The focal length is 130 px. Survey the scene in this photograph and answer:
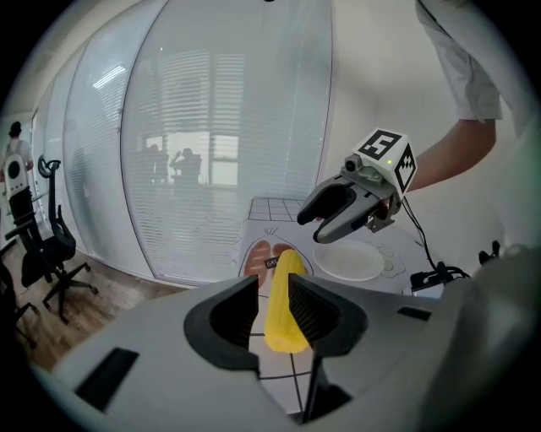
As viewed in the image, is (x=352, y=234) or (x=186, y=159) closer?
(x=352, y=234)

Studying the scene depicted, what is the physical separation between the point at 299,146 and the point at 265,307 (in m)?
0.577

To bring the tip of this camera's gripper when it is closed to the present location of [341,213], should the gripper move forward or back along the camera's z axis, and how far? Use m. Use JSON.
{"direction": "forward", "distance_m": 0.043}

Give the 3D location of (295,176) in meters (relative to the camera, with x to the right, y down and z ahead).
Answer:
(0.108, -0.170, 0.573)

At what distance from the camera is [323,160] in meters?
0.549

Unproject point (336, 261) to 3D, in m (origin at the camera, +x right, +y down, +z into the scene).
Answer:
(0.132, 0.097, 0.235)

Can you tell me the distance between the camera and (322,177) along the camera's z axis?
579 mm

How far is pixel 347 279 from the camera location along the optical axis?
18.8cm

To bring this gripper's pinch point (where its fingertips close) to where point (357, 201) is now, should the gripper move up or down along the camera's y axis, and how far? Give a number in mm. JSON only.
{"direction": "up", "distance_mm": 69}

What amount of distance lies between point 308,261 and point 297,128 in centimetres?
52.5

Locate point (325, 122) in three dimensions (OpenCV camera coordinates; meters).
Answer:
(0.243, -0.412, 0.483)

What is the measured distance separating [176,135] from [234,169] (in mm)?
315

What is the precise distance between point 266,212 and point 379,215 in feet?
1.106

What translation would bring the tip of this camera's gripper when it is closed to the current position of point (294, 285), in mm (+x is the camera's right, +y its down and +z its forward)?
(9, 1, -22)

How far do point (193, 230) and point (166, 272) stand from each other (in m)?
0.510

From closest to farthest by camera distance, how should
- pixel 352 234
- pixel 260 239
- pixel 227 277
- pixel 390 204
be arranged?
1. pixel 390 204
2. pixel 260 239
3. pixel 352 234
4. pixel 227 277

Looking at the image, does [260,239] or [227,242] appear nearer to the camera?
[260,239]

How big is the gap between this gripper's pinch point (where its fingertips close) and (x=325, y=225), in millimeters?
83

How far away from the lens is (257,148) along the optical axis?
0.505 meters

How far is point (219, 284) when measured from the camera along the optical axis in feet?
0.240

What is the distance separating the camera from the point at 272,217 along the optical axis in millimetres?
410

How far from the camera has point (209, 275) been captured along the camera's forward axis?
2.530ft

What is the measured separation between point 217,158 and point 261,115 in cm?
26.0

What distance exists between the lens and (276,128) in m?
0.479

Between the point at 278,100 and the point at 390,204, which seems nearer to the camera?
the point at 390,204

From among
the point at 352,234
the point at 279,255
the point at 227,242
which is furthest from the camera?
the point at 227,242

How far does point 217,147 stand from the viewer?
48.4 centimetres
